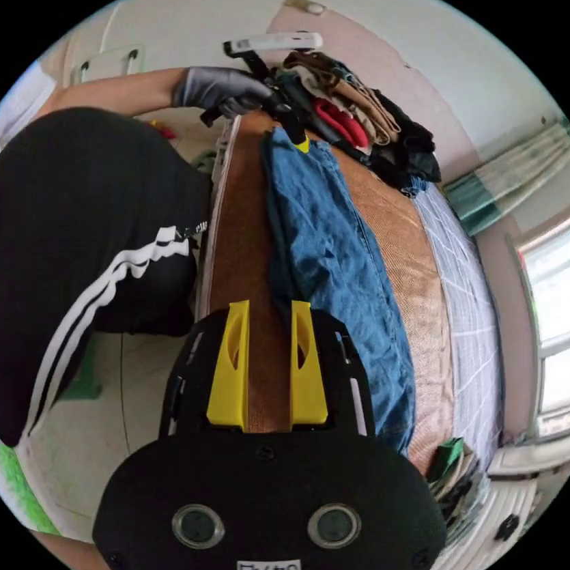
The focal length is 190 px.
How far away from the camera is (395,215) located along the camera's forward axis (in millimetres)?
582

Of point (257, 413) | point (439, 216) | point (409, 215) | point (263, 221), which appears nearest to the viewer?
point (257, 413)

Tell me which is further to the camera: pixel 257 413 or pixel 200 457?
pixel 257 413

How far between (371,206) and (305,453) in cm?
60.9

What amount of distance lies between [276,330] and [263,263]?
10.0cm

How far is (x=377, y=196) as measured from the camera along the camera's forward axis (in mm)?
563

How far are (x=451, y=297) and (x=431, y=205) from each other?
65.4 centimetres

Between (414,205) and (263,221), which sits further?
(414,205)

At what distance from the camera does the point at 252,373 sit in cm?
22.8

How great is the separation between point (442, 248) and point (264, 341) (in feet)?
3.18

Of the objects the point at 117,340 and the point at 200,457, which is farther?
the point at 117,340

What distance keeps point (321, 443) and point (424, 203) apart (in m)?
1.21

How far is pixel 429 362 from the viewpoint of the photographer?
43.5cm

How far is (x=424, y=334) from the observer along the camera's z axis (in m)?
0.45

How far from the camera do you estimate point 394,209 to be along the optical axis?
59.4cm

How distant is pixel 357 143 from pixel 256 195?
0.48 metres

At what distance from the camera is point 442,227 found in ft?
2.92

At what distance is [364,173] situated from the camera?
59.1 cm

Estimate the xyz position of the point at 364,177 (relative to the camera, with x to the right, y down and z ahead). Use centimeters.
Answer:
(27.0, -36.9, 57.4)

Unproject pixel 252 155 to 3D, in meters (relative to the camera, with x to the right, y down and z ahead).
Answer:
(-0.069, -0.287, 0.370)

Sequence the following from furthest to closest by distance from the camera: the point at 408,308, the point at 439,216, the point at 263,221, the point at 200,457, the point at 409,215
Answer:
the point at 439,216 > the point at 409,215 > the point at 408,308 > the point at 263,221 > the point at 200,457

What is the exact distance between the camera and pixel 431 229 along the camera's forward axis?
0.74m

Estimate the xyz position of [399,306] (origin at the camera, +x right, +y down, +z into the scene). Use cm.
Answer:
(28.9, 4.7, 43.2)
